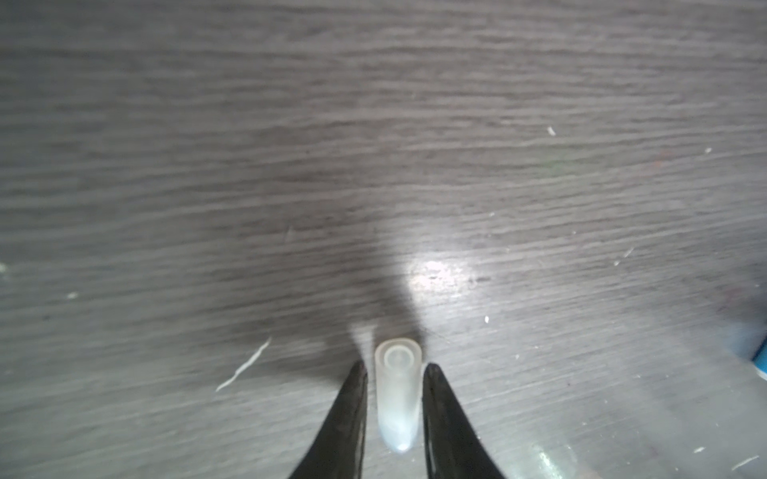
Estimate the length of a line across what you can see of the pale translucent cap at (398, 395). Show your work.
True size ≈ 3.9 cm
Endpoints: (398, 338), (399, 452)
Size in the image = √((399 − 398)² + (452 − 338)²) = 114 px
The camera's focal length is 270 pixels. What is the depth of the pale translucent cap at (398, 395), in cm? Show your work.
Distance from the camera = focal length × true size ÷ size in the image = 270 × 3.9 ÷ 114 = 9.2 cm
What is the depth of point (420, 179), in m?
0.073
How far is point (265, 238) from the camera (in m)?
0.070
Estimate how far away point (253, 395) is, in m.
0.088
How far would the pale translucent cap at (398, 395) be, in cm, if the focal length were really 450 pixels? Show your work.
Distance from the camera = focal length × true size ÷ size in the image = 450 × 3.9 ÷ 114 = 15.4 cm
